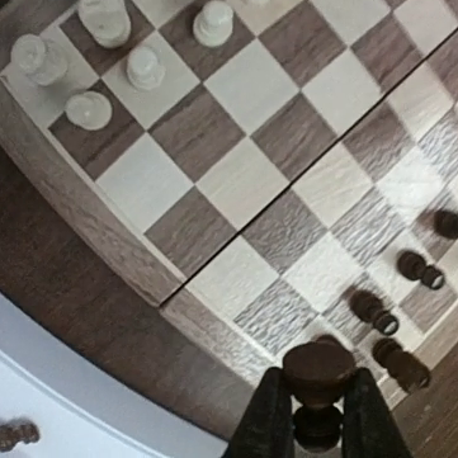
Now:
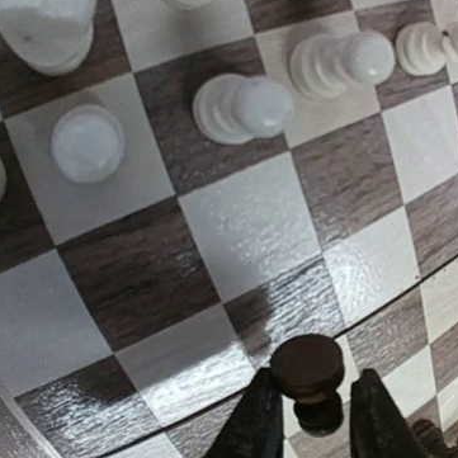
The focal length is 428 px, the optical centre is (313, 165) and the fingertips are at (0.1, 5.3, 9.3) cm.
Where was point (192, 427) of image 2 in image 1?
[258, 228]
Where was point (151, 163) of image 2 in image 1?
[182, 69]
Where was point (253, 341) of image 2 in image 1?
[277, 157]
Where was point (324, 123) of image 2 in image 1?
[272, 16]
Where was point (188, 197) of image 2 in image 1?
[208, 80]
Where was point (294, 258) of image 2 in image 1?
[283, 98]
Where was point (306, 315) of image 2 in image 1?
[306, 133]
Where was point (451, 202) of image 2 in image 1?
[387, 37]
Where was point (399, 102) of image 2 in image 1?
out of view
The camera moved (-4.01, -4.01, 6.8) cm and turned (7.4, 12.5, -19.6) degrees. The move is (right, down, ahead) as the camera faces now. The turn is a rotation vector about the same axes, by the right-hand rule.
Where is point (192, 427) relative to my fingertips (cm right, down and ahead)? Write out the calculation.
Same point in image 1: (258, 228)
Lens distortion: too large to triangulate
Depth ≈ 10.1 cm
Right of the camera ≈ -3.4 cm
Down from the camera ≈ 7.3 cm
Offset = (right, down, depth) − fingertips = (-3.4, 7.3, 10.1) − (0.1, 5.3, 9.3) = (-3.5, 2.0, 0.8) cm
If I closed now, would that point be between the fingertips? no
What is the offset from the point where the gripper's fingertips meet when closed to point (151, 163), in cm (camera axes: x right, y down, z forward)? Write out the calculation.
Same point in image 1: (182, 69)
Lens distortion: too large to triangulate
Depth ≈ 9.1 cm
Right of the camera ≈ -3.6 cm
Down from the camera ≈ -0.1 cm
Offset = (right, down, depth) − fingertips = (-3.6, -0.1, 9.1) − (0.1, 5.3, 9.3) = (-3.7, -5.4, -0.2) cm
If I closed now, would that point be between the fingertips? no
